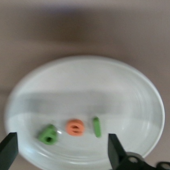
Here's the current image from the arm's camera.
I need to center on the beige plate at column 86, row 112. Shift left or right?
Right

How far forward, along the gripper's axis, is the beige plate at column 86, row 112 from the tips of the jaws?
4.9 centimeters

